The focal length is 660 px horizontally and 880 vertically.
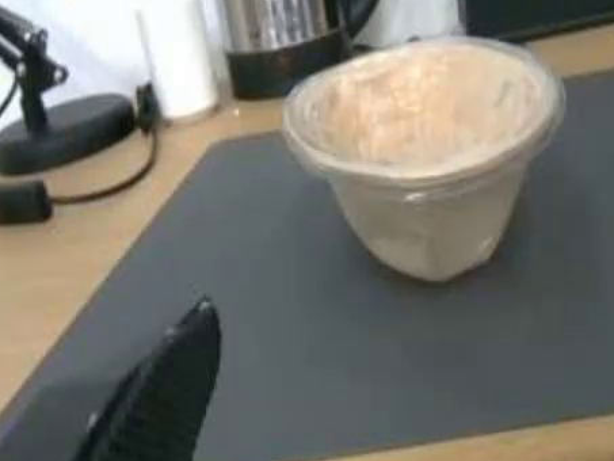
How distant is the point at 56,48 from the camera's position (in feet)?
3.077

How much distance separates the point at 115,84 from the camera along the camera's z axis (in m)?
0.939

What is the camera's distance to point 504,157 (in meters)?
0.272

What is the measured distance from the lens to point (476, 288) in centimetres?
31.7

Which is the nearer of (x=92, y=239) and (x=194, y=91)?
(x=92, y=239)

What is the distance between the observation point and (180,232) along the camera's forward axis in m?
0.473

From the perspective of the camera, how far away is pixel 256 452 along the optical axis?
25.7cm

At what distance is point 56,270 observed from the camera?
1.556 feet

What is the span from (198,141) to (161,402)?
0.575 meters

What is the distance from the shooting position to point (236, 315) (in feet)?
1.169

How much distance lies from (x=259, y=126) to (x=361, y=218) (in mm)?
353

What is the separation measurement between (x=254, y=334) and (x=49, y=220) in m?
0.296

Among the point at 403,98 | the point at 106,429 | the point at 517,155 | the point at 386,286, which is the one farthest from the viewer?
the point at 403,98

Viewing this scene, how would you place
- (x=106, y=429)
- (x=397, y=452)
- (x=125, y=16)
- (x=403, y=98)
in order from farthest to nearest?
1. (x=125, y=16)
2. (x=403, y=98)
3. (x=397, y=452)
4. (x=106, y=429)

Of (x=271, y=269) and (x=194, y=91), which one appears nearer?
(x=271, y=269)

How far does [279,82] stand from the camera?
740mm

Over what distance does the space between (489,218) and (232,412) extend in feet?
0.442

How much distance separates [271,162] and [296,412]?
30.2cm

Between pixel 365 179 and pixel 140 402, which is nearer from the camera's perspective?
pixel 140 402

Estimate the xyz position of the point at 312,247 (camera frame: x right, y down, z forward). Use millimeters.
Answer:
(5, 8, 401)

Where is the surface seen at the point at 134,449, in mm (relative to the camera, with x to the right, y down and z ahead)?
(-22, 22, 93)

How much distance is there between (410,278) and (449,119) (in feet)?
0.373

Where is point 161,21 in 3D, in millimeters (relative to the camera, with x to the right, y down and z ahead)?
(-144, -160, 710)
